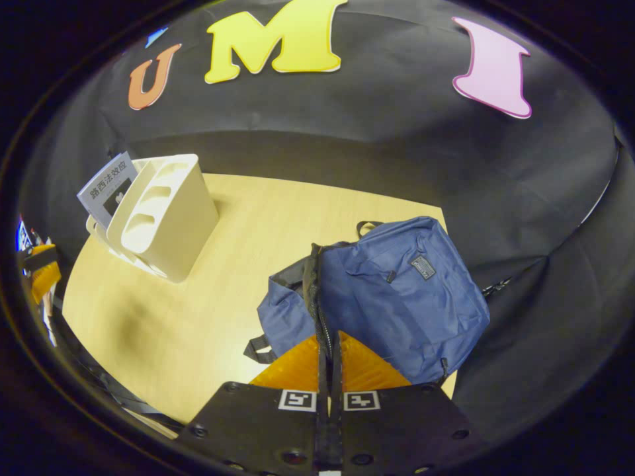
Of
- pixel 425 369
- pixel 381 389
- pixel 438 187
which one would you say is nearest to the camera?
pixel 381 389

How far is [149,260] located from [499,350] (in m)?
0.824

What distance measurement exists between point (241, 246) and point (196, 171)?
0.690ft

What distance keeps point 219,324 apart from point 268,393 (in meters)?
0.345

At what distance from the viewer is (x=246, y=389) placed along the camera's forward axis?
0.063m

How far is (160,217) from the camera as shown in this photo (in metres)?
0.298

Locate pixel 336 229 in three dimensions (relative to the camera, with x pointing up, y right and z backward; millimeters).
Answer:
(24, 42, -481)

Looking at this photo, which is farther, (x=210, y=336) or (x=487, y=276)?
(x=487, y=276)

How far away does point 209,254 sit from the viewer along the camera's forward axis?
442mm

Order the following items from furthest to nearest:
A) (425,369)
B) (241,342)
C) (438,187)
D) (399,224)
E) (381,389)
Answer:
(438,187)
(399,224)
(241,342)
(425,369)
(381,389)

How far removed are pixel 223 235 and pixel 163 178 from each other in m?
0.213

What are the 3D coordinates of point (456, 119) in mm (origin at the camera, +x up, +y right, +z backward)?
(263, 253, -287)

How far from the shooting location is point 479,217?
1.427 feet

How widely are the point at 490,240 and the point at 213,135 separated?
2.654ft

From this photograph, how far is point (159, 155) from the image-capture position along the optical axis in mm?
585

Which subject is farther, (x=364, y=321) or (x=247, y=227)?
(x=247, y=227)

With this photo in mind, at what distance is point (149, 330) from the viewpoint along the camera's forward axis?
0.323 m

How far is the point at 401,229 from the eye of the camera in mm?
381

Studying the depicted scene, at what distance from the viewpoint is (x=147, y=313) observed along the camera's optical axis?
0.349 meters

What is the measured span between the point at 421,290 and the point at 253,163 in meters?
0.546

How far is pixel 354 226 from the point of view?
48.7 centimetres

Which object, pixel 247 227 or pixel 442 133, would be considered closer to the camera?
pixel 442 133

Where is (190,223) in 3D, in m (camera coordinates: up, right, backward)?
(0.039, -0.260, -0.390)
